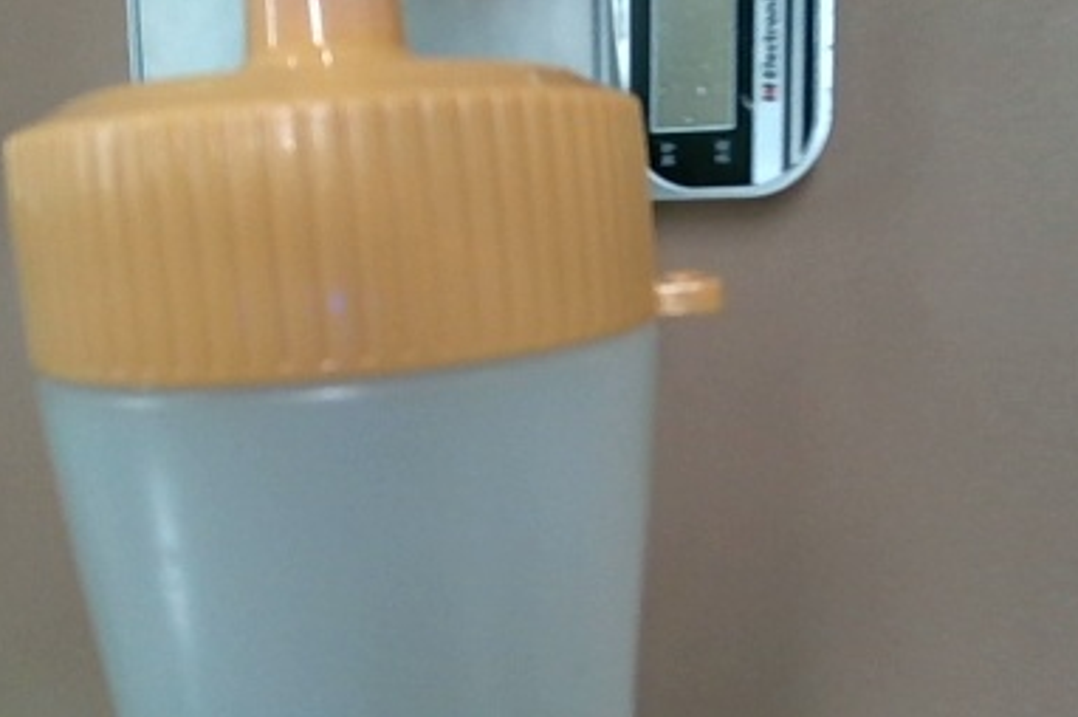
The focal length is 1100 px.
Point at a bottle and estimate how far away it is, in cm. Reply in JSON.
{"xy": [337, 283], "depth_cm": 8.9}
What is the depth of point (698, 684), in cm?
31.9
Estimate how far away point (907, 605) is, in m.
0.296
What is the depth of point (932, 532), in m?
0.292
